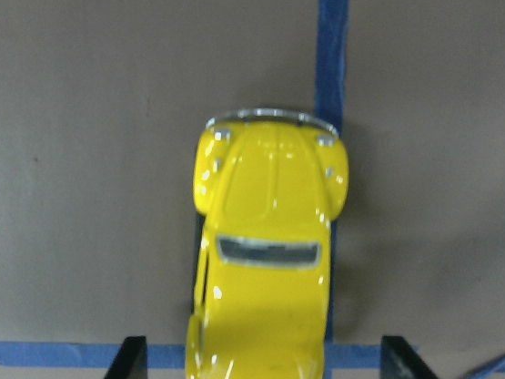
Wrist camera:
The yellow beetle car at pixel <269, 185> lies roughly 2.8 in from the fingertips.
